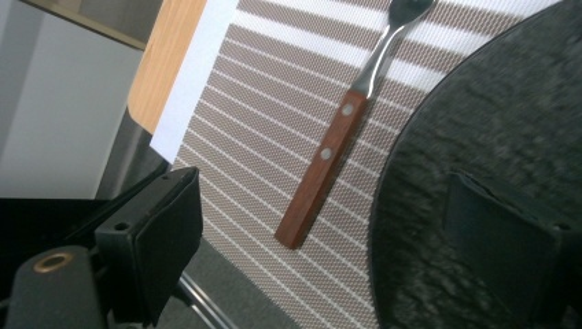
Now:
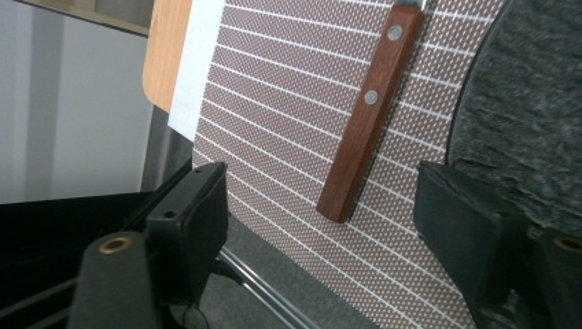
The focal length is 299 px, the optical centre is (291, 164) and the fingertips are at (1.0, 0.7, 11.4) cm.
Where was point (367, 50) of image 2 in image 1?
[328, 115]
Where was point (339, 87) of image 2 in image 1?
[304, 139]
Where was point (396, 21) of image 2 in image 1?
[349, 101]
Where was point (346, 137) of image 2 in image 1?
[304, 181]
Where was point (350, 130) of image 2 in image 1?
[308, 176]
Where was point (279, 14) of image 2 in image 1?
[263, 72]
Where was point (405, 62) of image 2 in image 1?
[354, 131]
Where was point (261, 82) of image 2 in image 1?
[241, 124]
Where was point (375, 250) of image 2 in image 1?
[318, 274]
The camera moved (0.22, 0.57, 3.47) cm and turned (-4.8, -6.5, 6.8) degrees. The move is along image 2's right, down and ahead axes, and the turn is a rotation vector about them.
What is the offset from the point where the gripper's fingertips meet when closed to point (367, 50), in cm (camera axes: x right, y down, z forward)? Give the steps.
Match in image 1: (328, 115)
Lens distortion: small
With the camera's turn undone = (328, 115) rotated by (4.8, 6.5, -6.8) degrees = (356, 81)
Shift in y = 81 - 50 = 31 px
Pixels from centre = 81 - 164 = -83 px
Depth = (focal length × move down - pixels from centre × move ahead) / shift = (299 × 0.57 - (-83) × 3.47) / 31 = (170.43 - (-288.01)) / 31 = 458.44 / 31 = 14.8 cm
Right of the camera = (x - centre x) × depth / focal length = (367 - 291) × 14.8 / 299 = 3.8 cm
Down from the camera = (y - centre y) × depth / focal length = (50 - 164) × 14.8 / 299 = -5.6 cm
Offset = (right, down, depth) - fingertips = (3.8, -5.6, 14.8) - (1.0, 0.7, 11.4) = (2.8, -6.3, 3.4) cm
Between the fingers? no
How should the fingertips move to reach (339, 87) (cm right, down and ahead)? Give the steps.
Match in image 1: (304, 139)
Lens distortion: small
With the camera's turn undone = (304, 139) rotated by (4.8, 6.5, -6.8) degrees = (334, 110)
Shift in y = 110 - 87 = 23 px
Pixels from centre = 110 - 164 = -54 px
Depth = (focal length × move down - pixels from centre × move ahead) / shift = (299 × 0.57 - (-54) × 3.47) / 23 = (170.43 - (-187.38)) / 23 = 357.81 / 23 = 15.6 cm
Right of the camera = (x - centre x) × depth / focal length = (339 - 291) × 15.6 / 299 = 2.5 cm
Down from the camera = (y - centre y) × depth / focal length = (87 - 164) × 15.6 / 299 = -4.0 cm
Offset = (right, down, depth) - fingertips = (2.5, -4.0, 15.6) - (1.0, 0.7, 11.4) = (1.5, -4.7, 4.2) cm
Between the fingers? no
